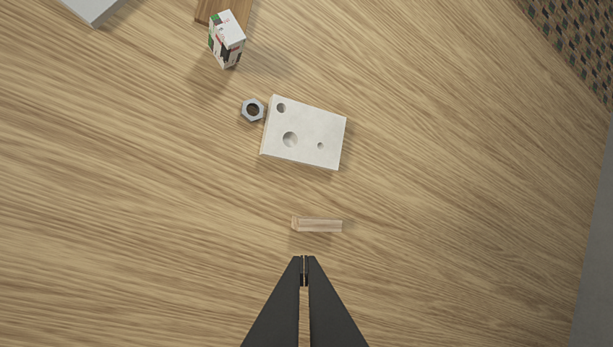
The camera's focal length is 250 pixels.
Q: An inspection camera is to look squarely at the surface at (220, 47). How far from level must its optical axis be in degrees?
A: 0
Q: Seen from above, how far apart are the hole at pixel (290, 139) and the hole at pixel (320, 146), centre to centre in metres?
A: 0.05
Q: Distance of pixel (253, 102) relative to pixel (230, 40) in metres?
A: 0.09
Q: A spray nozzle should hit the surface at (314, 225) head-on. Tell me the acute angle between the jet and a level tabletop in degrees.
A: 90
